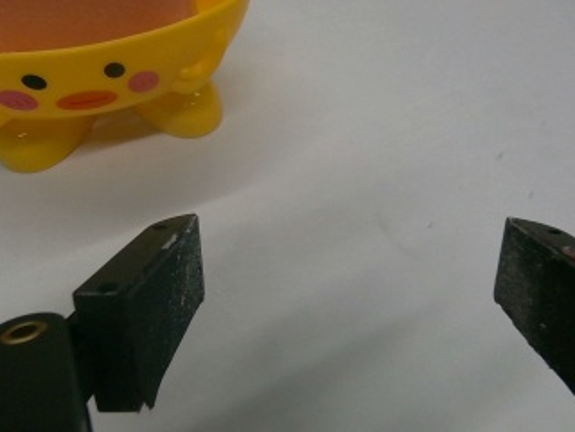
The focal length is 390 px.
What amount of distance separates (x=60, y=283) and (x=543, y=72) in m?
0.25

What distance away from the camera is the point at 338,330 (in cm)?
13.0

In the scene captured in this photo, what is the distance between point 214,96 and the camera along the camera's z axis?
16.5 centimetres

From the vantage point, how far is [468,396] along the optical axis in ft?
0.40

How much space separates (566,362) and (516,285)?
18 millimetres

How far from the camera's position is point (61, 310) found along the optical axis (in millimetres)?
130

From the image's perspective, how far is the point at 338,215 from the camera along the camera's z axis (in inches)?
6.00

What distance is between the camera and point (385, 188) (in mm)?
160

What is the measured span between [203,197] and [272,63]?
0.270ft

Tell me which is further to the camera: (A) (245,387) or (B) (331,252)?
(B) (331,252)

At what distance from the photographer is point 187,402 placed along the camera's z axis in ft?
0.39

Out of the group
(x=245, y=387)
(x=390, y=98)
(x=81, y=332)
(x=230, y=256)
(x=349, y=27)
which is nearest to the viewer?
(x=81, y=332)

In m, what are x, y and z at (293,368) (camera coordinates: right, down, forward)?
(0.002, 0.048, 0.124)

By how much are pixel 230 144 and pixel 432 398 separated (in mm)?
121

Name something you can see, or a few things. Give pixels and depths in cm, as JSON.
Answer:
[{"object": "bowl", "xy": [83, 81], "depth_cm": 11.6}]

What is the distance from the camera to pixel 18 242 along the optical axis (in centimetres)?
14.1

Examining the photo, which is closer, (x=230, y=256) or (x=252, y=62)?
(x=230, y=256)

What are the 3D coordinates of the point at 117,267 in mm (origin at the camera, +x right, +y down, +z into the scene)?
(-31, 9, 72)
